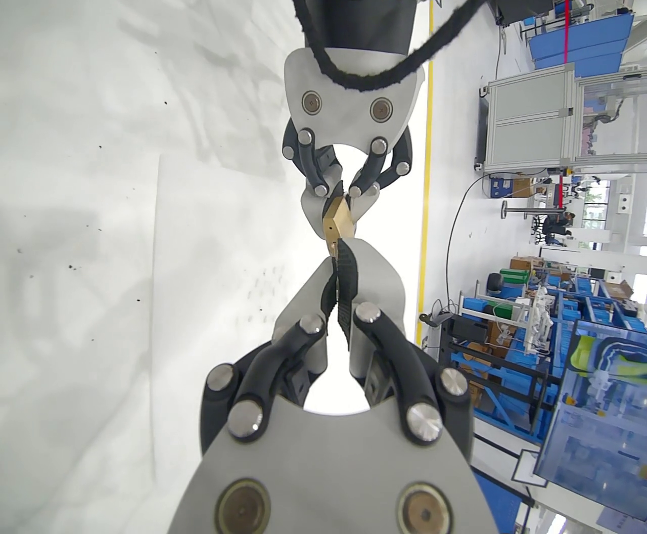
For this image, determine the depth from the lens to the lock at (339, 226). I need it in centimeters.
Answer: 16.5 centimeters
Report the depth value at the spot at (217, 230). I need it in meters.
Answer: 0.214 meters
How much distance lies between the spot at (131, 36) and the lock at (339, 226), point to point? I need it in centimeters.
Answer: 20.7 centimeters
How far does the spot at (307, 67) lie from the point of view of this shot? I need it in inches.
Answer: 4.7 inches
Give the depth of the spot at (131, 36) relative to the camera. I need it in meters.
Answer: 0.156 meters
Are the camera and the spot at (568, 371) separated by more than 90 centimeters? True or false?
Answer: true
